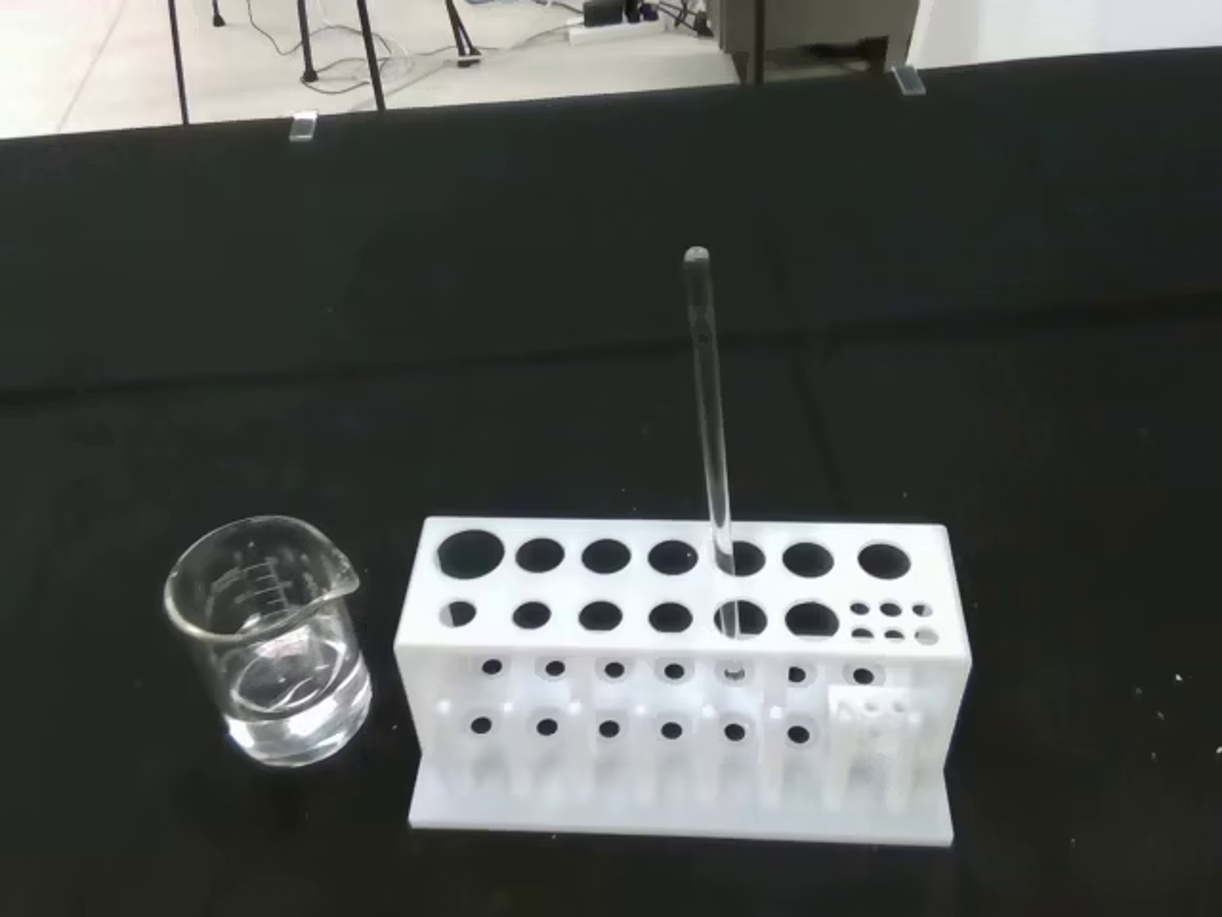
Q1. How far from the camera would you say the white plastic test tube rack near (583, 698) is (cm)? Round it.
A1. 48 cm

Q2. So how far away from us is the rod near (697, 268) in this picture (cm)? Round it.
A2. 37 cm

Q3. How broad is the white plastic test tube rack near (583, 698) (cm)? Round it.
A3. 13 cm

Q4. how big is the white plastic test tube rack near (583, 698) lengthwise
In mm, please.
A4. 225 mm

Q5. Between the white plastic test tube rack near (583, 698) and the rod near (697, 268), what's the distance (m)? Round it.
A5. 0.19 m

